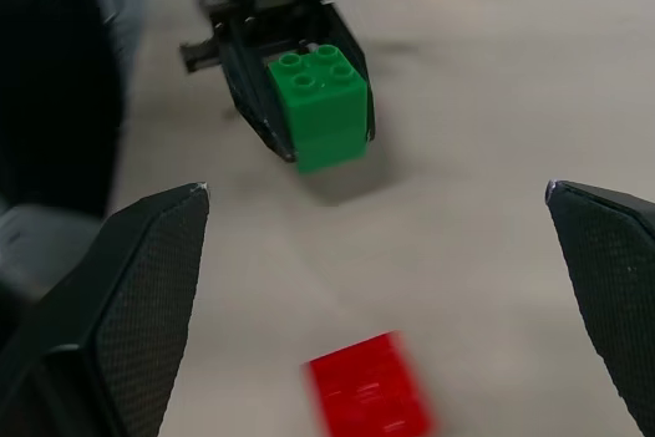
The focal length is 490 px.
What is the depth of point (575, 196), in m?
0.091
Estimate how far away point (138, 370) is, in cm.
6.6
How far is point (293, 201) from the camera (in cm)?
22.7
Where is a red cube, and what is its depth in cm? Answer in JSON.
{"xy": [370, 394], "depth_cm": 14.4}
